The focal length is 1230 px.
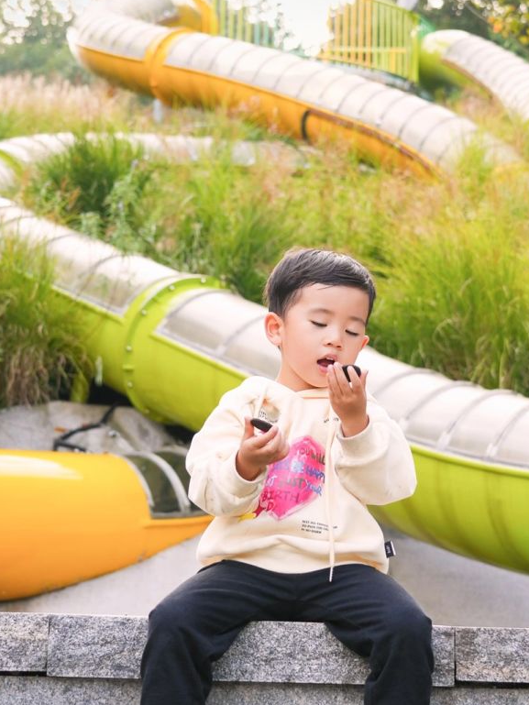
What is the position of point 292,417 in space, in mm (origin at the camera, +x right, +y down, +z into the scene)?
(69, 158, 2993)

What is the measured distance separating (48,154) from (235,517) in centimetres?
651

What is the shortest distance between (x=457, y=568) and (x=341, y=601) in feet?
10.8

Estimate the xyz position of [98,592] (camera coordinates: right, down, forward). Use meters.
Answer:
(-0.74, 1.08, 5.57)

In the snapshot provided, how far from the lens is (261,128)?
38.4ft

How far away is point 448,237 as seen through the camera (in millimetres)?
6826

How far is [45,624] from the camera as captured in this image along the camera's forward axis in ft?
9.56

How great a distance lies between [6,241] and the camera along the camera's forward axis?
699cm

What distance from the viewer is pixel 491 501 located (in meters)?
5.03

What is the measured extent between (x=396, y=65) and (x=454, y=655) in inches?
670

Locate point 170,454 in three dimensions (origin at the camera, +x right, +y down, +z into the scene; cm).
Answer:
(-47, 51, 619)

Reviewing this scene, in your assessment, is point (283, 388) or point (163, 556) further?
point (163, 556)

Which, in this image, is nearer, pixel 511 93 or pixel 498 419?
pixel 498 419

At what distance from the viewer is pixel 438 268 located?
21.6 feet

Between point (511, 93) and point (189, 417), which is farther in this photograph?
point (511, 93)

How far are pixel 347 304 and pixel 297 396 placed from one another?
0.28 m

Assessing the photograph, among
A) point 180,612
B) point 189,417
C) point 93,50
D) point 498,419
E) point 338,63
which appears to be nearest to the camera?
point 180,612

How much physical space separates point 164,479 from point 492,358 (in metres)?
1.80

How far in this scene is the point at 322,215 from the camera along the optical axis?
8214 mm

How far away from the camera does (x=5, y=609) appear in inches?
215

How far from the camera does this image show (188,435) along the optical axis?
712 cm

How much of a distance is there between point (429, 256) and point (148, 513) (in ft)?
7.13

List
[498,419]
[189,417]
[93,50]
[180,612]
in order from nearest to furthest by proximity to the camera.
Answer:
[180,612], [498,419], [189,417], [93,50]
